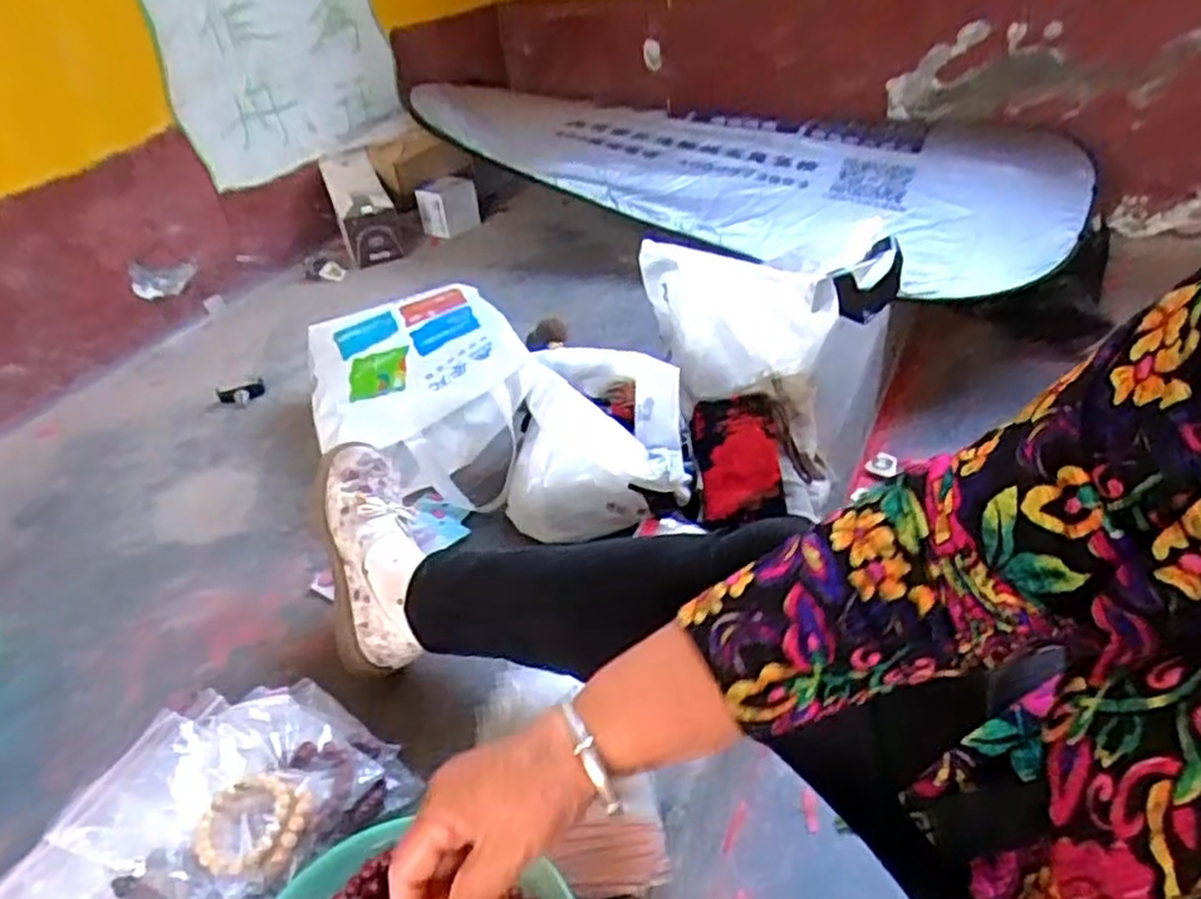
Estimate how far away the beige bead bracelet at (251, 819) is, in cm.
60.9
